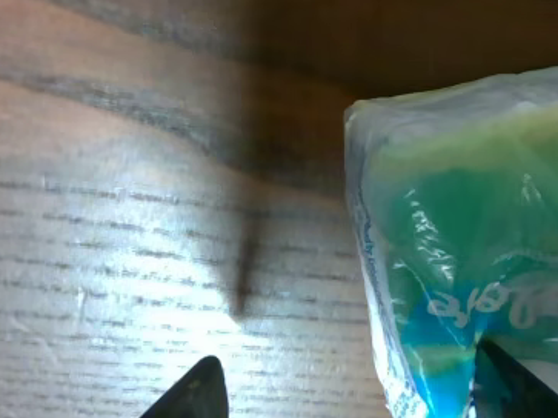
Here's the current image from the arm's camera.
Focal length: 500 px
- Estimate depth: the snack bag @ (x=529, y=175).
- 3.0 inches.
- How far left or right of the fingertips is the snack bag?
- 1.2 inches right.
